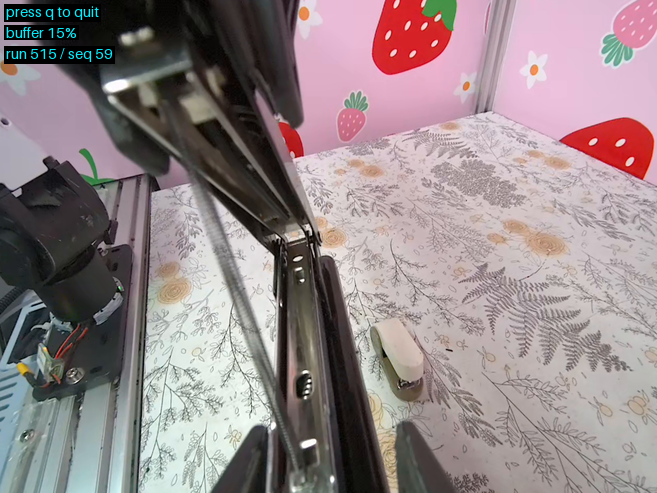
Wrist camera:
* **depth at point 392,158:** 62.3 cm
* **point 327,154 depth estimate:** 64.9 cm
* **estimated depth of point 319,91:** 66.1 cm
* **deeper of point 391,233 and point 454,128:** point 454,128
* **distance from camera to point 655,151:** 52.2 cm
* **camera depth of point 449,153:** 62.2 cm
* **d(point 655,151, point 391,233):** 43.7 cm
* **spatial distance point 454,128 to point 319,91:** 28.3 cm
